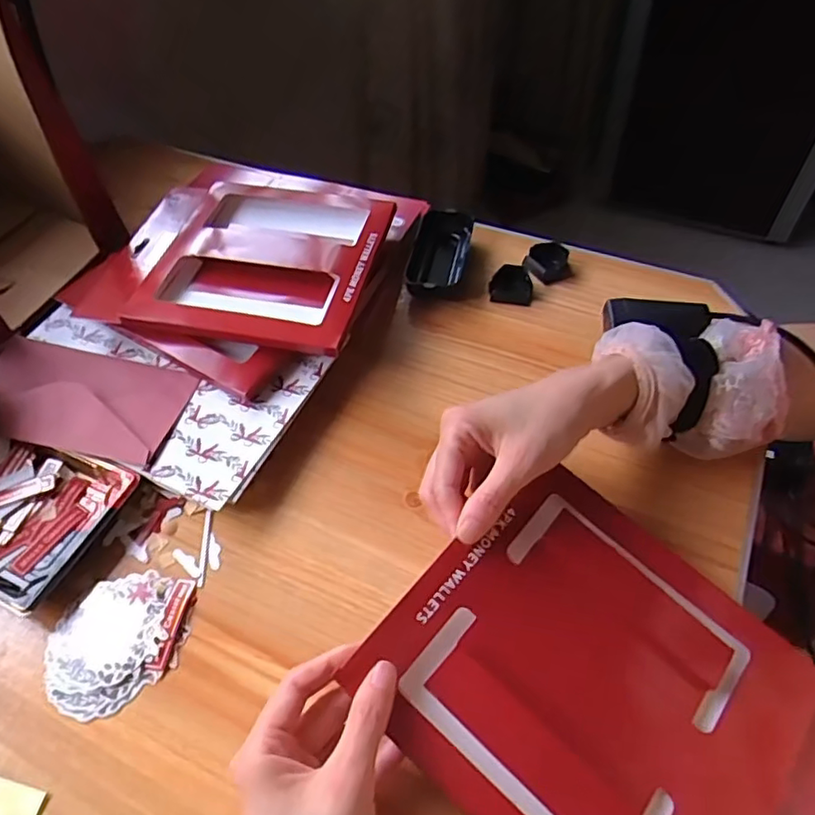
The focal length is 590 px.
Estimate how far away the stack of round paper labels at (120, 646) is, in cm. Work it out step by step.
Edges: (192, 579), (62, 714)
Physical span ~ 12.2 cm
Span in the image = sqrt((192 - 62)**2 + (714 - 579)**2) = 187 px
Depth = focal length * physical span / span in the image = 590 * 12.2 / 187 = 38.5 cm
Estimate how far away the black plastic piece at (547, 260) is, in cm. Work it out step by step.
Edges: (522, 264), (570, 264)
Physical span ~ 4.5 cm
Span in the image = 570 - 522 = 48 px
Depth = focal length * physical span / span in the image = 590 * 4.5 / 48 = 55.3 cm
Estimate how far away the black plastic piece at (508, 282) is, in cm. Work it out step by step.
Edges: (488, 285), (533, 285)
Physical span ~ 4.1 cm
Span in the image = 533 - 488 = 45 px
Depth = focal length * physical span / span in the image = 590 * 4.1 / 45 = 53.8 cm
